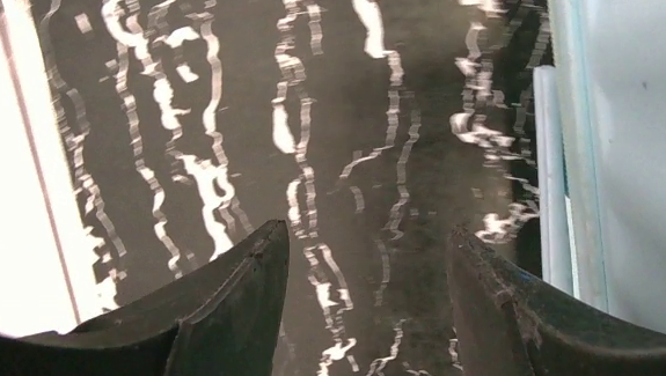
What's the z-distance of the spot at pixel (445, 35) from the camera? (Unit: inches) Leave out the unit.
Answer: 9.6
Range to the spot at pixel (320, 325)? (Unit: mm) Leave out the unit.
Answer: 311
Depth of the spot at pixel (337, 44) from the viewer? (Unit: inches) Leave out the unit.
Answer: 10.3
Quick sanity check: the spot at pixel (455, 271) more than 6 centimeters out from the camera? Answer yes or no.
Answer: Yes.
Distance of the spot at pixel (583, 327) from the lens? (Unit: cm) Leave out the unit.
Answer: 7.1
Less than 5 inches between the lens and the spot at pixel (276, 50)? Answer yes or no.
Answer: No.
